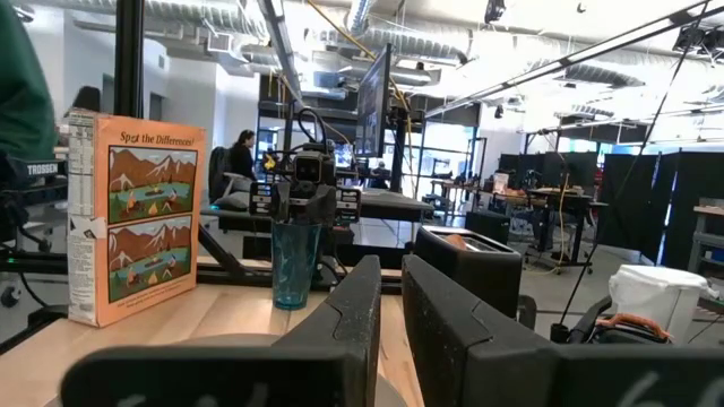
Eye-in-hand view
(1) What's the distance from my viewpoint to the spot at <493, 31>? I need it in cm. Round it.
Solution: I'd estimate 461 cm.
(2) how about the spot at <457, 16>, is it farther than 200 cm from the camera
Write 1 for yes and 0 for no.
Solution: 1
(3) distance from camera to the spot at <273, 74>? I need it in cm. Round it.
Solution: The camera is 599 cm from the spot at <273, 74>.
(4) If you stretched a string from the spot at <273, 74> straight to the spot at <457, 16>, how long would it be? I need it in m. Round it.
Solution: I get 3.04 m.
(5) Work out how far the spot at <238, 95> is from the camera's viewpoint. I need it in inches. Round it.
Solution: About 241 in from the camera.
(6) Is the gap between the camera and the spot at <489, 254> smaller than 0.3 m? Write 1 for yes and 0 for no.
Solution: 0
